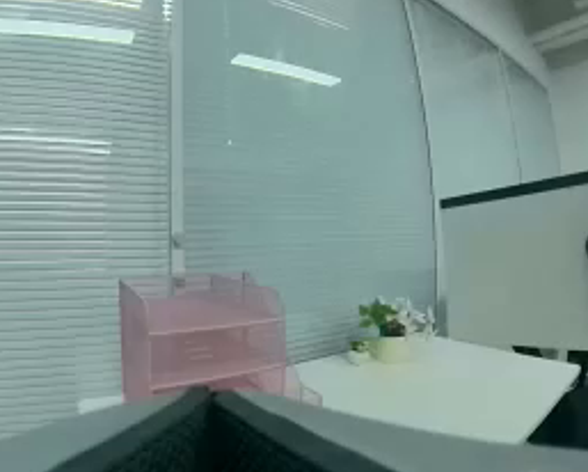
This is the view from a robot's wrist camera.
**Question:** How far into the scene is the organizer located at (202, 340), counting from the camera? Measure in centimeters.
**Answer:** Along the camera's viewing axis, the organizer located at (202, 340) is 53.9 cm out.

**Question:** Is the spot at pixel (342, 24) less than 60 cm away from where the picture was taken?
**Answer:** No.

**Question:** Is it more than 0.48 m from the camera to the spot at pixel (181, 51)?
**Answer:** Yes.

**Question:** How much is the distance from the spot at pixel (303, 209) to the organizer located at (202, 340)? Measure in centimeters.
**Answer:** Taking depth into account, the spot at pixel (303, 209) and the organizer located at (202, 340) are 62.6 cm apart.

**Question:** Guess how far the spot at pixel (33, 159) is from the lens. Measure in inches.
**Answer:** The distance from the camera to the spot at pixel (33, 159) is 25.1 in.

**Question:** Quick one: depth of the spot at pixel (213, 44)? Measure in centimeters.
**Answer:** The estimated depth of the spot at pixel (213, 44) from the camera is 93.6 cm.

